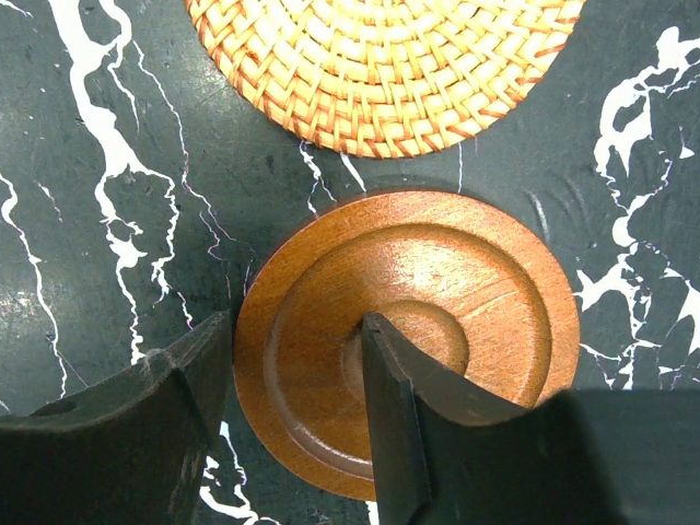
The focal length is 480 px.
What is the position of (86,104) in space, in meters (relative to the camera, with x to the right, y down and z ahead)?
(-0.074, -0.045, 0.129)

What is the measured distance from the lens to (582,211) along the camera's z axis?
0.500ft

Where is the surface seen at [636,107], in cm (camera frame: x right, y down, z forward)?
(8.4, -4.5, 14.4)

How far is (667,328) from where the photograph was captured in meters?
0.17

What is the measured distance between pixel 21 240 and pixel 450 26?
5.48 inches

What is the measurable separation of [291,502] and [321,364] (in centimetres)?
6.5

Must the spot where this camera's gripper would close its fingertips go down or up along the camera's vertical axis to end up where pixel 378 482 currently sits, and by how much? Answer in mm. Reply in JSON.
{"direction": "down", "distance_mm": 32}

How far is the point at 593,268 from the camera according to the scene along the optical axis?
15.8 cm

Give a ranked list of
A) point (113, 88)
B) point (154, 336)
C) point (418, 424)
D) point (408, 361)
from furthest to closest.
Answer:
point (154, 336) → point (113, 88) → point (408, 361) → point (418, 424)

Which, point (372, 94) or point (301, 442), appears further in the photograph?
point (301, 442)

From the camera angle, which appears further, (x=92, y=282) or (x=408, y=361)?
(x=92, y=282)

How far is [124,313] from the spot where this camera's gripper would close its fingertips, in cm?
5.5

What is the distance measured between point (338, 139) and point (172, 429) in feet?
0.28

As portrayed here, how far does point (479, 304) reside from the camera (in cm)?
14.9

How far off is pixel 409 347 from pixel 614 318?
0.302 ft

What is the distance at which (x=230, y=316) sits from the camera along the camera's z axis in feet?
0.46

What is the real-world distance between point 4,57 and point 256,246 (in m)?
0.09

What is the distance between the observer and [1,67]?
124mm

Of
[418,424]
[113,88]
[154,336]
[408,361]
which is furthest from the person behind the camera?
[154,336]

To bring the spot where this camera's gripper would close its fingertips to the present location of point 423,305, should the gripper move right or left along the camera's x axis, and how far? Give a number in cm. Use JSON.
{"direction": "right", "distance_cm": 4.0}

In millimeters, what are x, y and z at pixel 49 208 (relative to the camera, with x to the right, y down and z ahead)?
(-90, -16, 136)

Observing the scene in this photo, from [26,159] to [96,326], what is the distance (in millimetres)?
55

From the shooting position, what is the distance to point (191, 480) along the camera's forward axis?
0.313ft

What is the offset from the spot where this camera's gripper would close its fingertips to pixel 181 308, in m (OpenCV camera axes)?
(-0.037, -0.004, 0.001)

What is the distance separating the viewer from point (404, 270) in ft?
0.47

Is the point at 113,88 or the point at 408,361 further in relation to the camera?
the point at 113,88

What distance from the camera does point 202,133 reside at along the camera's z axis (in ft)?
0.44
